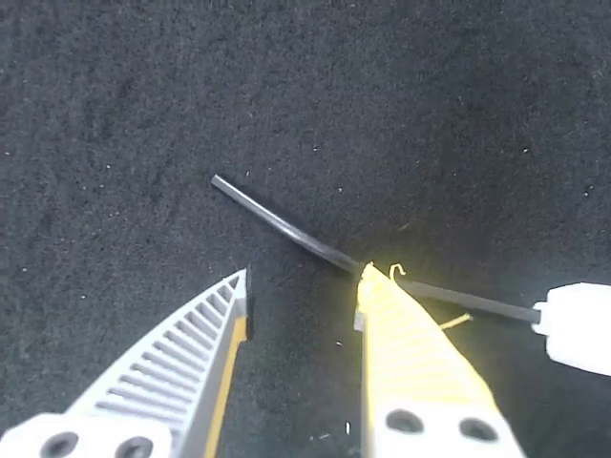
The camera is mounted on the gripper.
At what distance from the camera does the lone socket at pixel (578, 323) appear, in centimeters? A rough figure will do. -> 16
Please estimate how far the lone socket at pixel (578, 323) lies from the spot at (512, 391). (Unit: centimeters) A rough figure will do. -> 4
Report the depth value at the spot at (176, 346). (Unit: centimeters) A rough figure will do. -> 9
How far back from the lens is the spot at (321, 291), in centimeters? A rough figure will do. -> 16
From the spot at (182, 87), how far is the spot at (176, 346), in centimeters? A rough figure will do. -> 10
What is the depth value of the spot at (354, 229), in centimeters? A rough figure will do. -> 17
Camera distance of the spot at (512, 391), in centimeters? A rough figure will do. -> 17
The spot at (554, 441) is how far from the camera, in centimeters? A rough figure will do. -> 17
